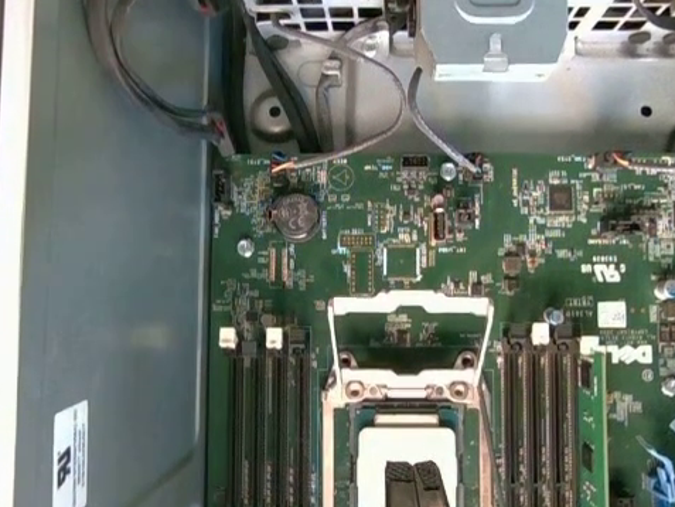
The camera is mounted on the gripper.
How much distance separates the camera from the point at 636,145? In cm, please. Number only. 26.5
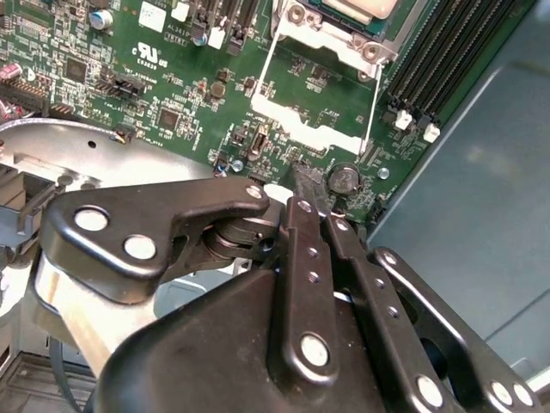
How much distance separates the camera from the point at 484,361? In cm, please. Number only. 8.9
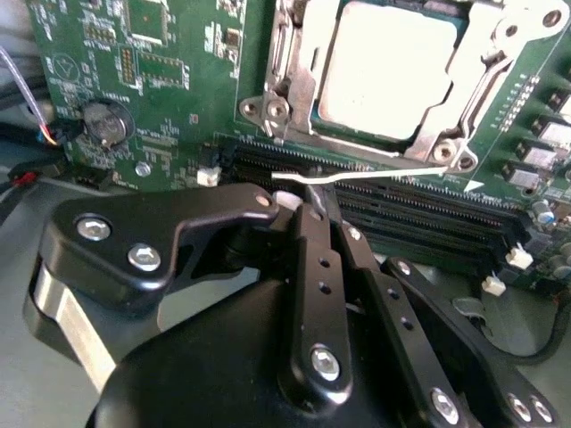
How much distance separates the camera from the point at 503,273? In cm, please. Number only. 15.8
